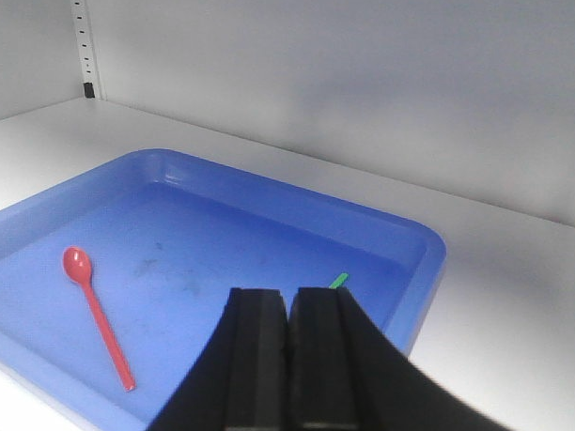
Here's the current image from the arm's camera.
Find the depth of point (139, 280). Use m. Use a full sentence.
In this image, the depth of point (139, 280) is roughly 0.355 metres.

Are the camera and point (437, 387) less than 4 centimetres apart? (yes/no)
No

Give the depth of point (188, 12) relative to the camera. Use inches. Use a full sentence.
From the viewpoint of this photo, point (188, 12) is 22.9 inches away.

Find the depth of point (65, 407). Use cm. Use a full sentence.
From where the picture was taken, point (65, 407) is about 23.7 centimetres away.

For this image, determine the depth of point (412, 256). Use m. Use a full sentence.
The camera sees point (412, 256) at a depth of 0.374 metres.

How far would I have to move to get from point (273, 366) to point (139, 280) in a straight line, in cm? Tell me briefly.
Straight-line distance, point (273, 366) to point (139, 280): 28.5 centimetres.

